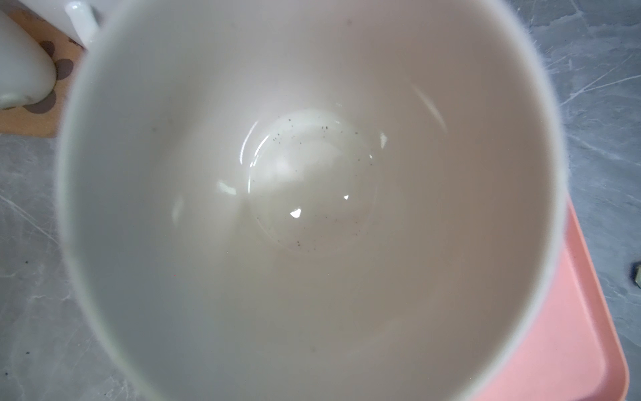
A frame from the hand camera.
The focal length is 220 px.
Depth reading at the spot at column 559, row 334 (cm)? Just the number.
20.9
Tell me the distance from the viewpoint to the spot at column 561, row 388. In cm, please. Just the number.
20.6
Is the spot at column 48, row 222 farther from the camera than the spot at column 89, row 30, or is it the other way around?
spot at column 48, row 222
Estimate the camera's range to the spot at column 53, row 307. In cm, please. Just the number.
21.9
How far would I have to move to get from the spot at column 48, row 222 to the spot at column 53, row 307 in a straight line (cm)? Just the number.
7.8
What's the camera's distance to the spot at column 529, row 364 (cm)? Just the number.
20.8
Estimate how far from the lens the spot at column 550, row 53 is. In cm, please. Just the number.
23.2
